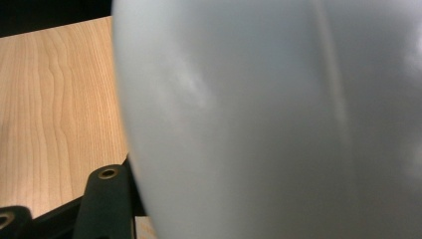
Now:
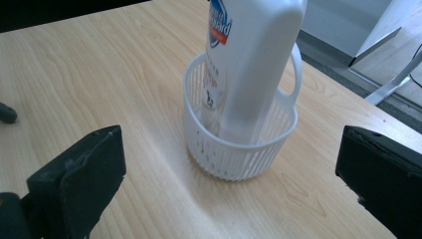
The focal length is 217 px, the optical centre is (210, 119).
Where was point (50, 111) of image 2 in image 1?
[26, 140]
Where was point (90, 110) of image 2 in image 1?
[68, 145]
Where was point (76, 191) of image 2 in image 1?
on the gripper
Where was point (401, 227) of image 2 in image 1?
on the gripper
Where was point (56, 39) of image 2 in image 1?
[65, 45]
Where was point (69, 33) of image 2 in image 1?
[80, 39]
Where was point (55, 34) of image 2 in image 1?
[66, 39]
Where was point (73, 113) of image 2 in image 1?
[49, 146]
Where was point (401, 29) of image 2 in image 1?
out of view
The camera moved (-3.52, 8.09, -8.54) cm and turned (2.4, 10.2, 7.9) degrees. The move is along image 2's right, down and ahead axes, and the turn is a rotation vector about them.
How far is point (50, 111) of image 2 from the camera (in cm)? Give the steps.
Same point in image 1: (26, 140)
Lens distortion: small
Without the rotation = (26, 140) rotated by (-2.4, -10.2, -7.9) degrees = (-48, 188)
Shift in x = -48 - 50 = -98 px
Pixels from centre = -48 - 210 = -258 px
Depth = (focal length · move right - pixels from centre · move ahead) / shift = (217 · (-3.52) - (-258) · (-8.54)) / (-98) = (-763.84 - 2203.32) / (-98) = -2967.16 / (-98) = 30.3 cm
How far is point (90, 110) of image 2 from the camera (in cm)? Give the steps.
Same point in image 1: (68, 145)
Lens distortion: small
Without the rotation = (68, 145) rotated by (-2.4, -10.2, -7.9) degrees = (10, 184)
Shift in x = 10 - 90 = -80 px
Pixels from centre = 10 - 210 = -200 px
Depth = (focal length · move right - pixels from centre · move ahead) / shift = (217 · (-3.52) - (-200) · (-8.54)) / (-80) = (-763.84 - 1708) / (-80) = -2471.84 / (-80) = 30.9 cm
